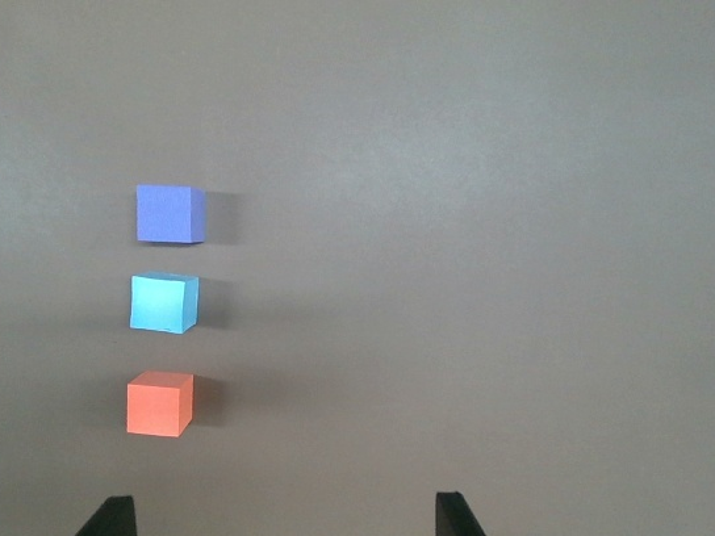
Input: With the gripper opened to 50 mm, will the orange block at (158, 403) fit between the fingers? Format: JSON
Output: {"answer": false}
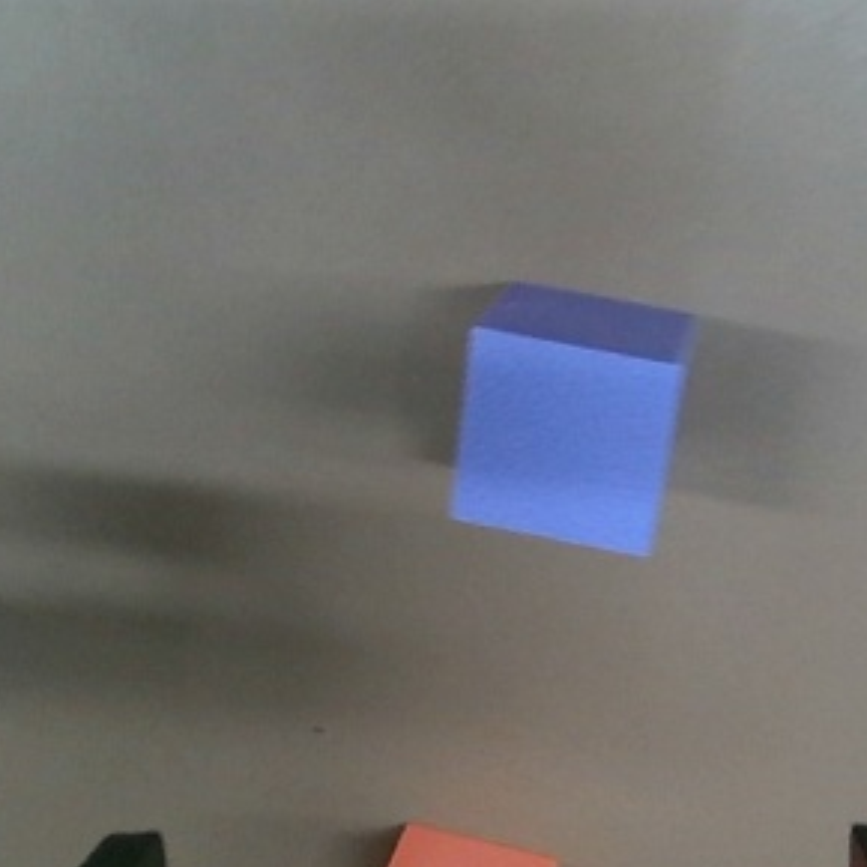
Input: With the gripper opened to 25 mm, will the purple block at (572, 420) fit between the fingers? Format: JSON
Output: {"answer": false}
